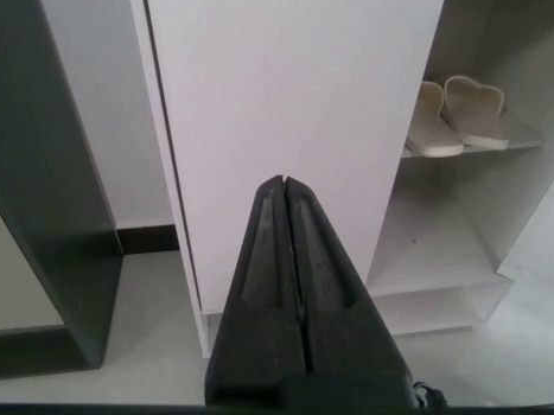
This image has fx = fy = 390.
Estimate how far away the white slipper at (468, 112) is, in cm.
55.8
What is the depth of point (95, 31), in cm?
55.5
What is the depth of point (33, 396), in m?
0.610
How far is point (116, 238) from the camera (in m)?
0.796
